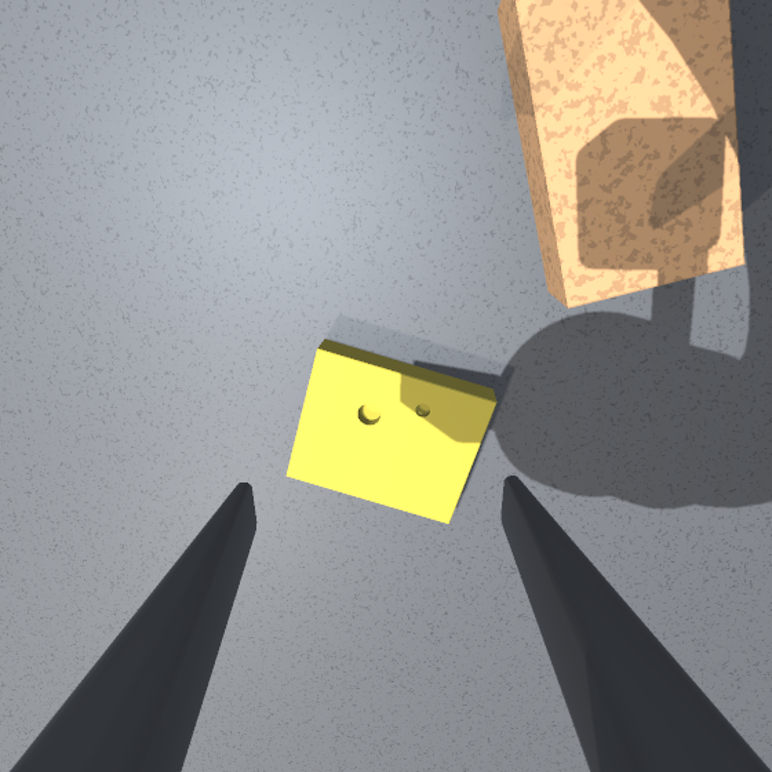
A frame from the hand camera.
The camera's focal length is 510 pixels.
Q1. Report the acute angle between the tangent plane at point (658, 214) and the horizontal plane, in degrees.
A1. 0

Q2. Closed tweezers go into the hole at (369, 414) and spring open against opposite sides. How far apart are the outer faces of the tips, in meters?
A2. 0.01

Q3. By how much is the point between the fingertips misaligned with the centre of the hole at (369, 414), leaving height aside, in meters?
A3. 0.03

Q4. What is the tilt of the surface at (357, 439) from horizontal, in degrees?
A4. 0

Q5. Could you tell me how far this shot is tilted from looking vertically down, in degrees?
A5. 21

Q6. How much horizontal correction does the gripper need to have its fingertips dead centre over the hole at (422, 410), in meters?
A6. 0.02

